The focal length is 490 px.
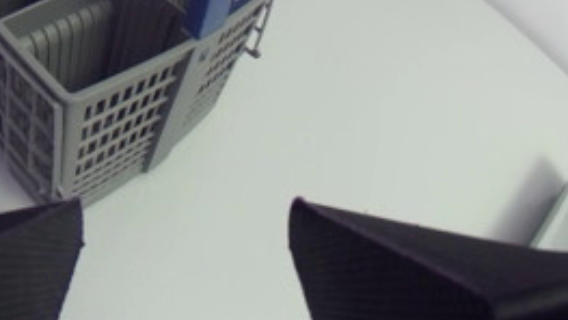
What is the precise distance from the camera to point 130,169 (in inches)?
10.41

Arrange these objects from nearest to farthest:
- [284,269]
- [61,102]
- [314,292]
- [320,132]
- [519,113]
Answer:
[314,292], [61,102], [284,269], [320,132], [519,113]

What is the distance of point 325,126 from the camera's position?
0.379 metres

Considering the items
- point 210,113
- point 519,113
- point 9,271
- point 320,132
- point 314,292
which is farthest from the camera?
point 519,113

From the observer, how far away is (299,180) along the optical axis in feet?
1.115

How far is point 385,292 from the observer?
77 millimetres

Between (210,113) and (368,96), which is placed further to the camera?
(368,96)

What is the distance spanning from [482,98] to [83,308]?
437 mm

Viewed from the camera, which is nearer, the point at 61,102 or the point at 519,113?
the point at 61,102

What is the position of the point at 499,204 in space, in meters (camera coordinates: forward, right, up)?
(0.415, 0.196, -0.045)

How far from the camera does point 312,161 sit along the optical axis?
35.4 centimetres

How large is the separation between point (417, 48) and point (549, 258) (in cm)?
46.4

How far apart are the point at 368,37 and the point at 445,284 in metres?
0.436

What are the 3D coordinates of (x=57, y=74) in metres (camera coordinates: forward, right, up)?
(0.220, -0.111, 0.040)

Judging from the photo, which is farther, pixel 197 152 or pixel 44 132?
pixel 197 152

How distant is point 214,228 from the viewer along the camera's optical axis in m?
0.293

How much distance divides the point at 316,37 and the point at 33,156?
11.86 inches

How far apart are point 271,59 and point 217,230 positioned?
165 mm

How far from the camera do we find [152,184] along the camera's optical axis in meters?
0.291

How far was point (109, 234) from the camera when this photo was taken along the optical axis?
0.860 feet

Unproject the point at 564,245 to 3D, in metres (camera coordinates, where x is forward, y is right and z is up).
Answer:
(0.421, 0.277, -0.092)

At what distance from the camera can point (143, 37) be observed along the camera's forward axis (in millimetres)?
228

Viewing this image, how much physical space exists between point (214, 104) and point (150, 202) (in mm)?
94
